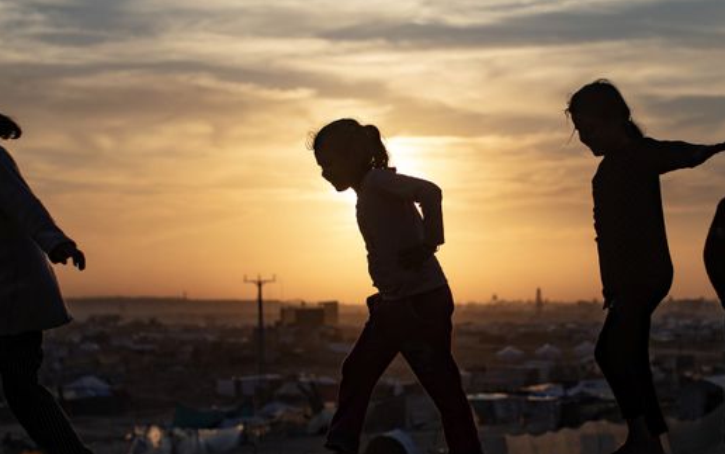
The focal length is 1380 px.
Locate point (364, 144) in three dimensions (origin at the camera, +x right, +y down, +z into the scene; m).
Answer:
(0.01, -0.35, 5.86)

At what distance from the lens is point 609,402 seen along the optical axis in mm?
50564

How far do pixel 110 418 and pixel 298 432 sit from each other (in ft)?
51.6

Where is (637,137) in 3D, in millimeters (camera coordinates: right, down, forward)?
(1188, -389, 5890)

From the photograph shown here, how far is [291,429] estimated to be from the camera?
4918 cm

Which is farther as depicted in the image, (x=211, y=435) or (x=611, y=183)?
(x=211, y=435)

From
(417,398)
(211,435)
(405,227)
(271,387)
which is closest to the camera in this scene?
(405,227)

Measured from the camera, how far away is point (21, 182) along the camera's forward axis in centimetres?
541

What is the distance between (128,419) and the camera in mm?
60861

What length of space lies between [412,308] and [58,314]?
55.5 inches

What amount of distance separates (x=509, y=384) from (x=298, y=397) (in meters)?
14.1

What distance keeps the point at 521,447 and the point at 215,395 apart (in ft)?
155

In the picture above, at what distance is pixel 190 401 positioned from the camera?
7338cm

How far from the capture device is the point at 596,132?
589cm

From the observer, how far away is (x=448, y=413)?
18.9 feet

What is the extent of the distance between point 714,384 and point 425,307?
42.8m

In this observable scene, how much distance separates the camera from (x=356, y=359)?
5.86 metres

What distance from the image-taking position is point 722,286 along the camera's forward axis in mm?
5843

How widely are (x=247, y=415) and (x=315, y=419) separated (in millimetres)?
3215

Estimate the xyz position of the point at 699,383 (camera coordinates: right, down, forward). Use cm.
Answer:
(1175, 546, 4746)

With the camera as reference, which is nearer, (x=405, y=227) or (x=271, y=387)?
(x=405, y=227)

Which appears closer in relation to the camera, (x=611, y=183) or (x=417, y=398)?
(x=611, y=183)

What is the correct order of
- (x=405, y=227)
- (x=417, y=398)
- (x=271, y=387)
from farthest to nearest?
(x=271, y=387) → (x=417, y=398) → (x=405, y=227)
